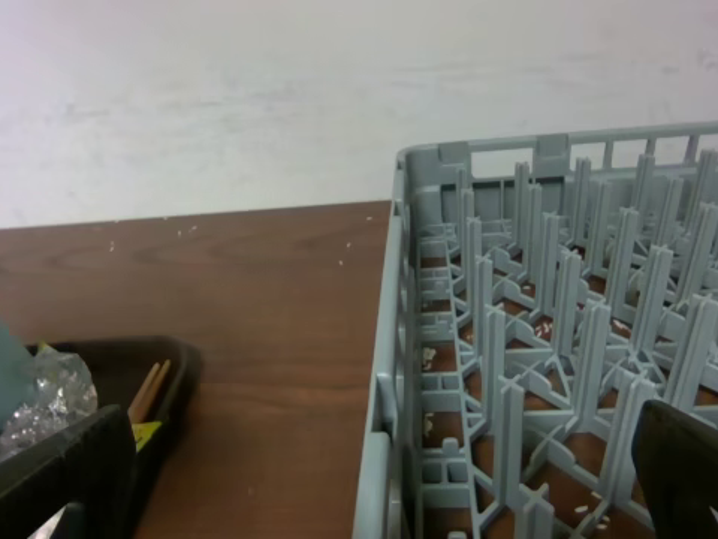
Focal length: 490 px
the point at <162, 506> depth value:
281 millimeters
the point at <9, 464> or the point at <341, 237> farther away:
the point at <341, 237>
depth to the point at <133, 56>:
565 millimeters
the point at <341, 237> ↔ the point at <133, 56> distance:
317 millimeters
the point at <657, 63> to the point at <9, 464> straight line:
621 millimeters
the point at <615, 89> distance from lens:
519 millimeters
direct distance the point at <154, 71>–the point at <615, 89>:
524 millimeters
